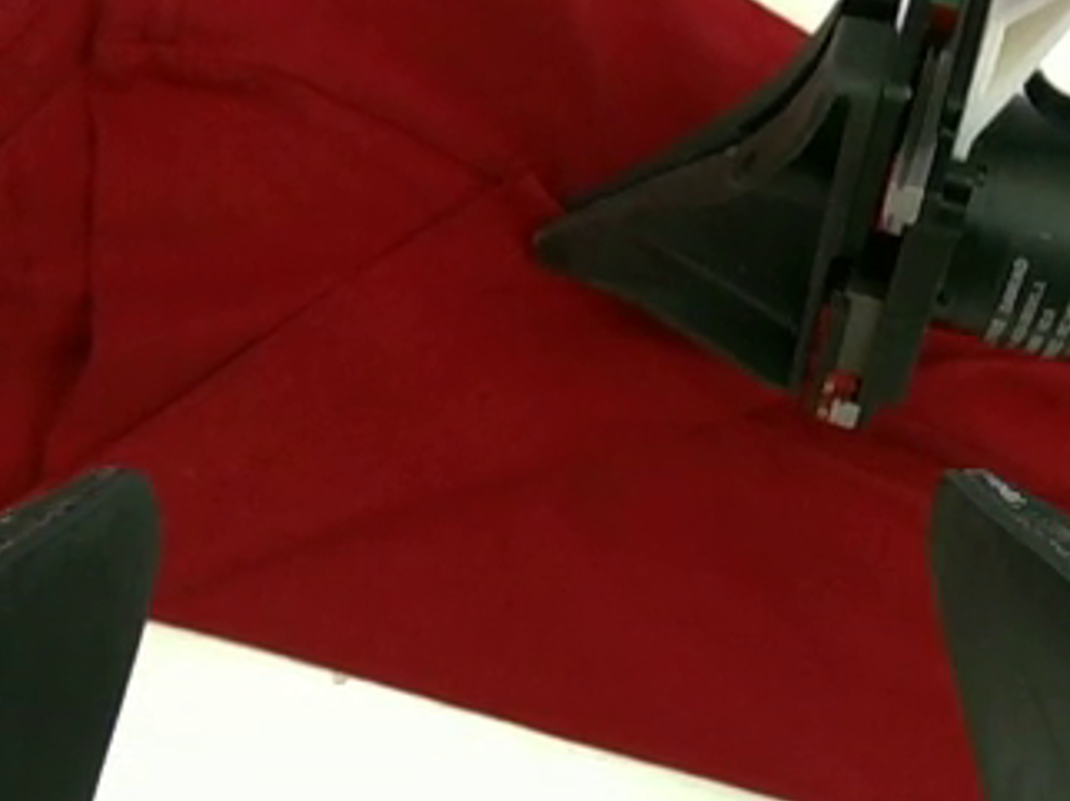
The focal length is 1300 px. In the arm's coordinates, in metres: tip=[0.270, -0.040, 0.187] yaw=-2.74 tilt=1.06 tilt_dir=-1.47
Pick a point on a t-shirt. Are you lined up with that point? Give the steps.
T-shirt: pixel (184, 217)
Spot straight below the gripper: (196, 492)
Gap right in the image ≈ -0.005 m
Gap up in the image ≈ 0.066 m
Image right, in the arm's axes = (cos(yaw), sin(yaw)) = (cos(-2.74), sin(-2.74)) = (-0.920, -0.391)
Image up, in the arm's axes = (-sin(yaw), cos(yaw)) = (0.391, -0.920)
Move = gap right × image right + gap up × image up = -0.005 × (-0.920, -0.391) + 0.066 × (0.391, -0.920) = (0.030, -0.059) m
Goal = tip + move = (0.270, -0.040) + (0.030, -0.059) = (0.300, -0.099) m
Distance to move = √(0.030² + (-0.059)²) = 0.066 m
Lined up (within 0.02 m)? 0.066 ≥ 0.02, so no
